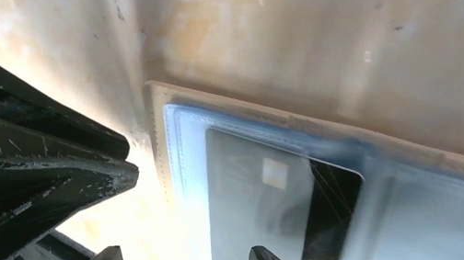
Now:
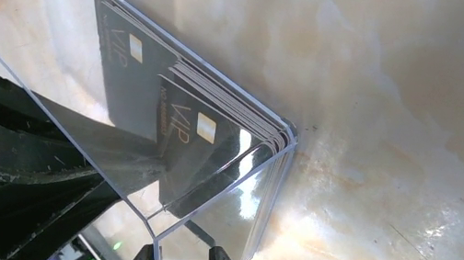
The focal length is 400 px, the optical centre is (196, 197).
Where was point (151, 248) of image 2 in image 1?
moved
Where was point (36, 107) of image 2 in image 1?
moved
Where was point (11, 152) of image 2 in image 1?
moved
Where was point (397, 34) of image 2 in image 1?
out of view
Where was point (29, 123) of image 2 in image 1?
moved
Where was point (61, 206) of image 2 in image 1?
moved
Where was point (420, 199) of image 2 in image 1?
out of view
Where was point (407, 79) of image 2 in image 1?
out of view
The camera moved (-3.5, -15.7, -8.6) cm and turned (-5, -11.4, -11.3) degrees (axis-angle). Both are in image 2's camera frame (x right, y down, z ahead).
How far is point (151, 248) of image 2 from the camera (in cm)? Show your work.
In image 1: it moved, so can't triangulate
Estimated depth ≈ 13.5 cm
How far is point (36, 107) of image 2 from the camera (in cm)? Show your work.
In image 1: it moved, so can't triangulate
Estimated depth ≈ 13.9 cm
